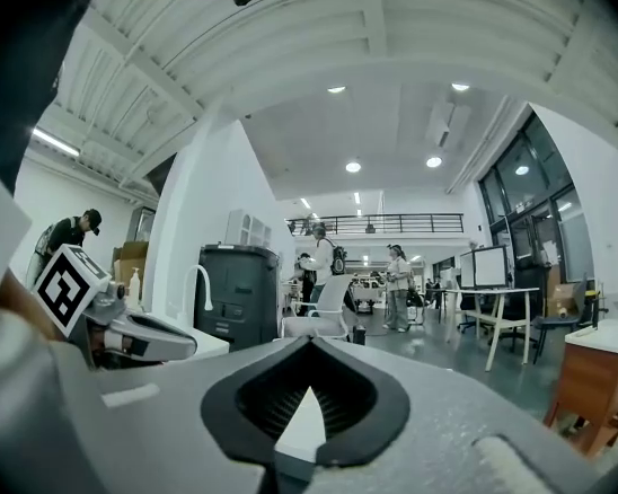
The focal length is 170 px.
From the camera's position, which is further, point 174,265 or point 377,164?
point 377,164

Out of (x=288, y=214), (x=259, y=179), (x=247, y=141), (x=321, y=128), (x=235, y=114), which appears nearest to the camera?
(x=235, y=114)

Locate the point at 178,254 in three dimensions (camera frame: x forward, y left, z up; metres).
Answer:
(0.999, 0.877, -0.038)

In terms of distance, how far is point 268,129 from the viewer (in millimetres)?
4634

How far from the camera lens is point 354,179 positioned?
20.551 feet

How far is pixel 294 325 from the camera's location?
1240 millimetres

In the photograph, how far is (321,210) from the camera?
7.292m

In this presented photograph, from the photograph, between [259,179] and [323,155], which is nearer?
[259,179]

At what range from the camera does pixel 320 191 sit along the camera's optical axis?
6.933 metres

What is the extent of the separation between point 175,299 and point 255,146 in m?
5.726

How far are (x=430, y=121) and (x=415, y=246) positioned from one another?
3835mm

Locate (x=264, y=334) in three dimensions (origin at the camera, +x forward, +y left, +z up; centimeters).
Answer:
(110.5, 31.8, -61.6)

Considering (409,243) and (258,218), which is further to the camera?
(409,243)

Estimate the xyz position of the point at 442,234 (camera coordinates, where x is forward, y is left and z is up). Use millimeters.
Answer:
(4912, -4485, 495)

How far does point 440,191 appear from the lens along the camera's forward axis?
535.7cm

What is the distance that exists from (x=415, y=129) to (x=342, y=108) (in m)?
2.143

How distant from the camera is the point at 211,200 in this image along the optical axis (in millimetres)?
1277

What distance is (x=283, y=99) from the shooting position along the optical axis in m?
1.269

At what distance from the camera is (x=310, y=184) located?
6752 mm

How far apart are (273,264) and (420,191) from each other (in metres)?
6.601

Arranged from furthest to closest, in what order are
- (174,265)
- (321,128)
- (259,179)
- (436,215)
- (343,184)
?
(343,184) → (436,215) → (321,128) → (259,179) → (174,265)

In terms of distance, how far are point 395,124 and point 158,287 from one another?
5.874 meters

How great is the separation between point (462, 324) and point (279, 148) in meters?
6.659
